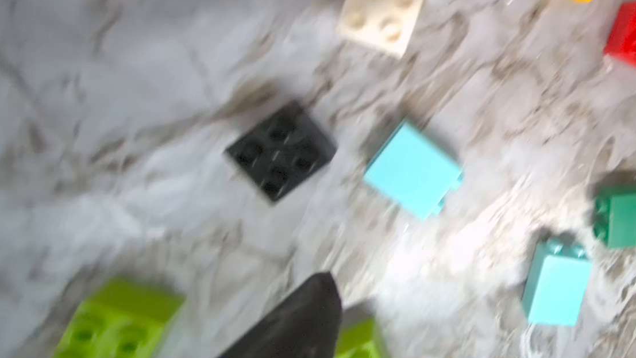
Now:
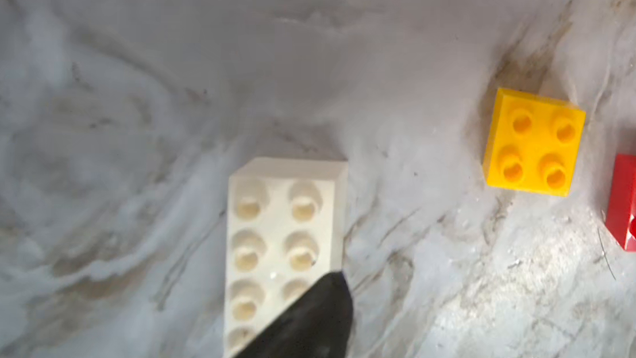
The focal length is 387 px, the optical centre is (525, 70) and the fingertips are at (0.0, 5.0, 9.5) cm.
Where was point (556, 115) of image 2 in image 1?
out of view
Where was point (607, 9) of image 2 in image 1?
out of view
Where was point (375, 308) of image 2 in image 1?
[433, 50]
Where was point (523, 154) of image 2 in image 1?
out of view
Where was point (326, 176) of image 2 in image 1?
out of view
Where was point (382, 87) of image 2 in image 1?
out of view
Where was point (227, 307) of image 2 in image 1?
[347, 1]
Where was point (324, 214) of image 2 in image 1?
out of view
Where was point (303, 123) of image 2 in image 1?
out of view
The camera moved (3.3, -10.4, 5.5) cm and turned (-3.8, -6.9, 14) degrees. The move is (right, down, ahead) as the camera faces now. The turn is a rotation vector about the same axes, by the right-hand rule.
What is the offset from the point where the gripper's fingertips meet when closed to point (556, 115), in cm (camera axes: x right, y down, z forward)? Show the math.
Match in image 1: out of view, so can't triangulate
Depth by eye ~ 14.1 cm
Right of the camera = (x - centre x) * depth / focal length = (556 - 525) * 14.1 / 387 = 1.1 cm
Down from the camera = (y - centre y) * depth / focal length = (115 - 70) * 14.1 / 387 = 1.6 cm
From the fingertips = (right, down, depth) - fingertips = (1.1, 1.6, 14.1) - (0.0, 5.0, 9.5) = (1.1, -3.4, 4.6) cm
Between the fingers? no
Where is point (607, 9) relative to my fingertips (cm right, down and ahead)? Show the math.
Match in image 1: out of view, so can't triangulate
Depth by eye ~ 16.0 cm
Right of the camera = (x - centre x) * depth / focal length = (607 - 525) * 16.0 / 387 = 3.4 cm
Down from the camera = (y - centre y) * depth / focal length = (9 - 70) * 16.0 / 387 = -2.5 cm
From the fingertips = (right, down, depth) - fingertips = (3.4, -2.5, 16.0) - (0.0, 5.0, 9.5) = (3.4, -7.5, 6.5) cm
Between the fingers? no
